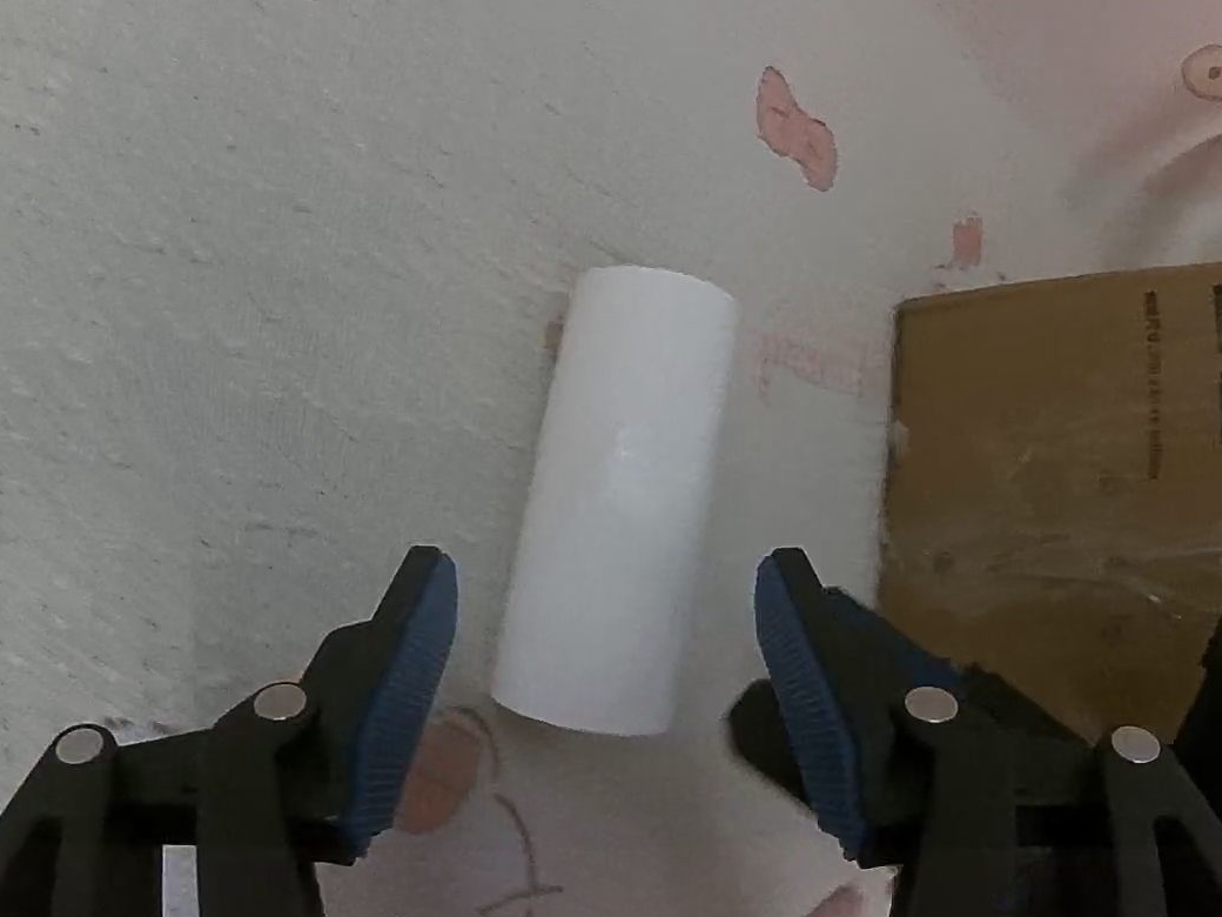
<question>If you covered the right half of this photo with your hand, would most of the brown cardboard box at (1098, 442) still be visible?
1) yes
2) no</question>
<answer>2)</answer>
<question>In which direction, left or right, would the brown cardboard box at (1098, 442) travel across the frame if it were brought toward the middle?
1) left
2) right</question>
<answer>1)</answer>
